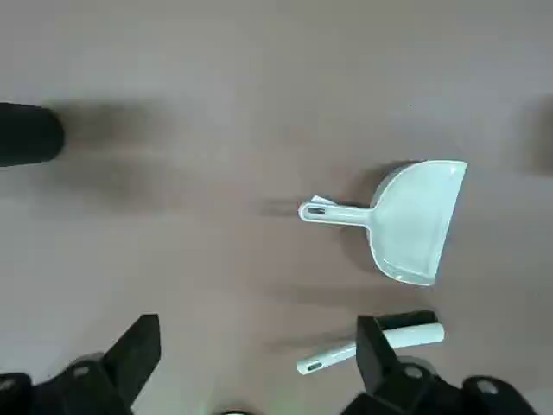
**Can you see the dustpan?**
yep

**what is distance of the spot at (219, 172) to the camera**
0.596 m

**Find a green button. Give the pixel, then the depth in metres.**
can't see any green button

